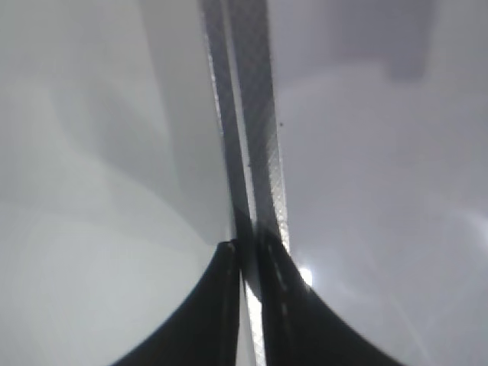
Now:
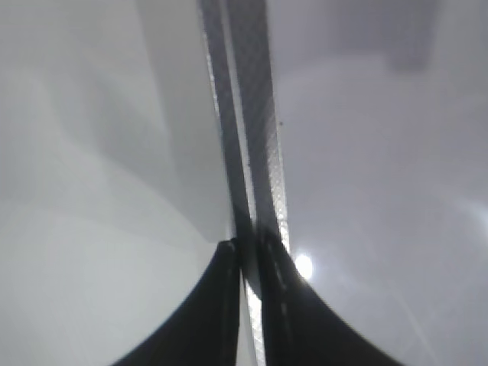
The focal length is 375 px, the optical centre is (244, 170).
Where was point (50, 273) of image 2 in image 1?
[53, 287]
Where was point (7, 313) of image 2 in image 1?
[9, 327]
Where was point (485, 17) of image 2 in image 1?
[479, 39]
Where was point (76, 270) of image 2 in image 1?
[79, 284]
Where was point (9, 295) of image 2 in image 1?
[12, 309]
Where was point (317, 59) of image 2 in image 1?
[317, 78]
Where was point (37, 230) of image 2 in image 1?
[41, 243]
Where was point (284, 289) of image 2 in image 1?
on the gripper
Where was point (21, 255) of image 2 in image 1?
[25, 269]
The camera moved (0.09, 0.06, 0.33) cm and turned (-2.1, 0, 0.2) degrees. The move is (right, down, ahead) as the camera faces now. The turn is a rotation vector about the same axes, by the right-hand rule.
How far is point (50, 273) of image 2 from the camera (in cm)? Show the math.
In image 1: (53, 287)
Lens distortion: small
Corrected for the turn = (53, 287) rotated by (2.1, 0, -0.2) degrees = (55, 273)
Parallax in x = 55 − 50 = 5 px, too small to triangulate
Estimated depth ≈ 16.7 cm
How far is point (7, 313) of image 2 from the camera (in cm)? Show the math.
In image 1: (9, 327)
Lens distortion: small
Corrected for the turn = (9, 327) rotated by (2.1, 0, -0.2) degrees = (13, 312)
Parallax in x = 13 − 7 = 6 px, too small to triangulate
Estimated depth ≈ 17.5 cm
